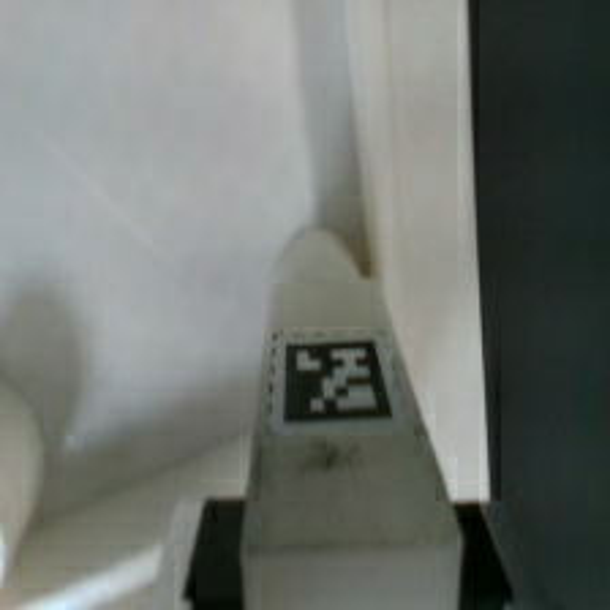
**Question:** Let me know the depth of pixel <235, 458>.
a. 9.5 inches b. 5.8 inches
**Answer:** b. 5.8 inches

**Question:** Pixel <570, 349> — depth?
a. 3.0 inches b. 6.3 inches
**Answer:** b. 6.3 inches

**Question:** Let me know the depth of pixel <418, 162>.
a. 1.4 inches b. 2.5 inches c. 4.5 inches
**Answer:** c. 4.5 inches

